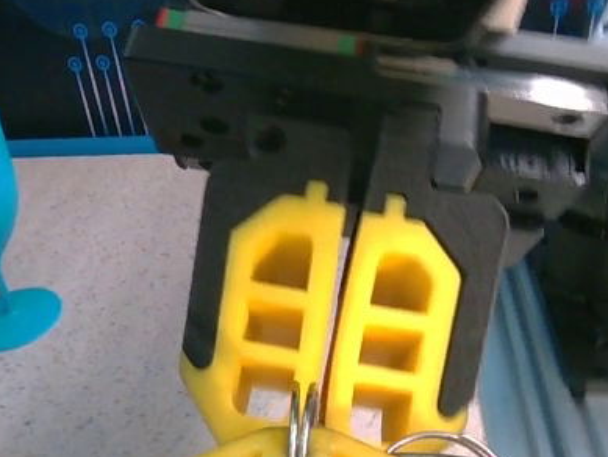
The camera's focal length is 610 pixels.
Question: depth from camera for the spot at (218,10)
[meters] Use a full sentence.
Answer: Along the camera's viewing axis, the spot at (218,10) is 0.114 m out.

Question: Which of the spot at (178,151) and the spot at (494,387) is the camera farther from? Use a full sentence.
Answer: Checking the spot at (178,151) against the spot at (494,387), the farther from the camera turns out to be the spot at (494,387).

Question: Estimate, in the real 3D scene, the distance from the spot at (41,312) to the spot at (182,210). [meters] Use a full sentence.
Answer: A straight line from the spot at (41,312) to the spot at (182,210) would be 0.172 m long.

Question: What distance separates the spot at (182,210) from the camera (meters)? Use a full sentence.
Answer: From the look of it, the spot at (182,210) is 0.598 m from the camera.

